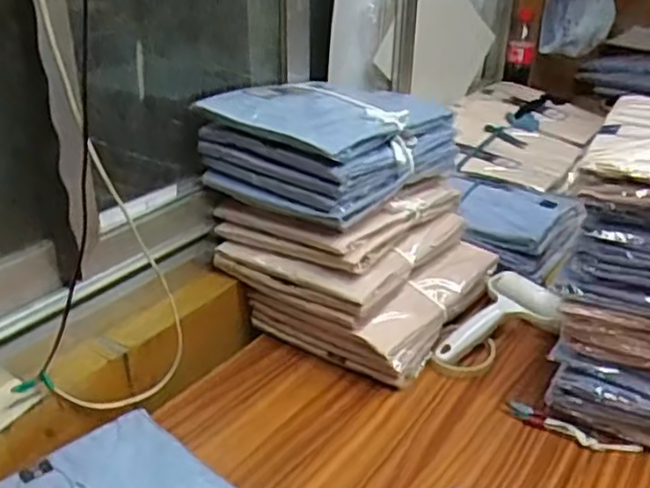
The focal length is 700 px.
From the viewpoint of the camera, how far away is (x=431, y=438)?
0.716 meters

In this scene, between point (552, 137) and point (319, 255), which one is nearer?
point (319, 255)

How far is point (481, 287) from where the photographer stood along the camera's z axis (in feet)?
2.910

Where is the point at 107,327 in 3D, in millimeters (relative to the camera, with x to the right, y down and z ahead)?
(-233, 90, 757)

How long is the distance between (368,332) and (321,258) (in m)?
0.096

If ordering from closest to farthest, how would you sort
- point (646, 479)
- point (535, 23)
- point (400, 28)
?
point (646, 479), point (400, 28), point (535, 23)

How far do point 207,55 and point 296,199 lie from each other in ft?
0.914

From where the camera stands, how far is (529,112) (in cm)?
128.5

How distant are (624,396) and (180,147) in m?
0.566

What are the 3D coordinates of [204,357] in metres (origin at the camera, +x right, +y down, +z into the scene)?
(-0.137, 0.129, 0.800)

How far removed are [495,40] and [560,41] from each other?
8.32 inches

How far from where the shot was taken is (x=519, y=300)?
87.4cm

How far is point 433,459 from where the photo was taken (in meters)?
0.693

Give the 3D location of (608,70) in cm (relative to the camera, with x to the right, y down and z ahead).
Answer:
(72.7, -44.5, 176.7)

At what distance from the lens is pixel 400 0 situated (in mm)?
1129

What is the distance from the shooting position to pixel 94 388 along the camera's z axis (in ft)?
2.270

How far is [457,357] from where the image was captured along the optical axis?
81.6 centimetres

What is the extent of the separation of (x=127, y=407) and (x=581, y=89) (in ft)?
4.893

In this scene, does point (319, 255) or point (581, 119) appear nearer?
point (319, 255)

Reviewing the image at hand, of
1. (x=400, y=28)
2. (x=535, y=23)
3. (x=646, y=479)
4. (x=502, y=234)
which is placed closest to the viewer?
(x=646, y=479)

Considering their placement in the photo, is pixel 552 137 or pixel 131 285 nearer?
pixel 131 285

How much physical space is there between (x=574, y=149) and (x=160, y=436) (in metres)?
0.844

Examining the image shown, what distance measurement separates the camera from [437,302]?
0.841 m
